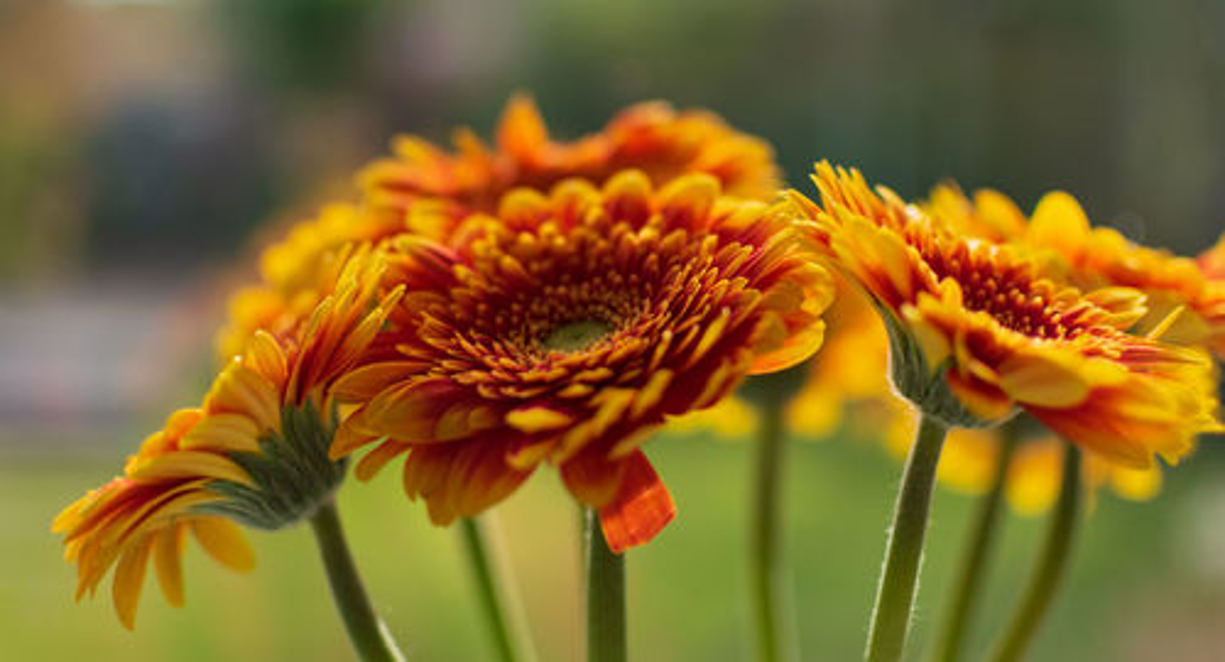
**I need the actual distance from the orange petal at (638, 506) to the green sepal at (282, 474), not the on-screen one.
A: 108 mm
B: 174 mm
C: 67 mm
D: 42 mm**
C

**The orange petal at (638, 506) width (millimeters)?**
11 mm

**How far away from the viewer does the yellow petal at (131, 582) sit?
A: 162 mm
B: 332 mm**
B

